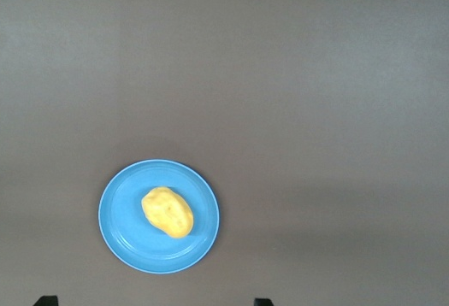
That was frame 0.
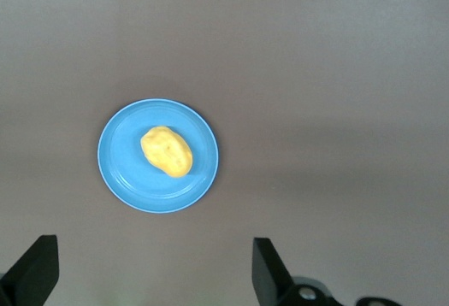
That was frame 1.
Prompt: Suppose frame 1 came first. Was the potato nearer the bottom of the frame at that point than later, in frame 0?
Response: no

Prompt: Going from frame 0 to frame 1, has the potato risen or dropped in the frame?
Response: risen

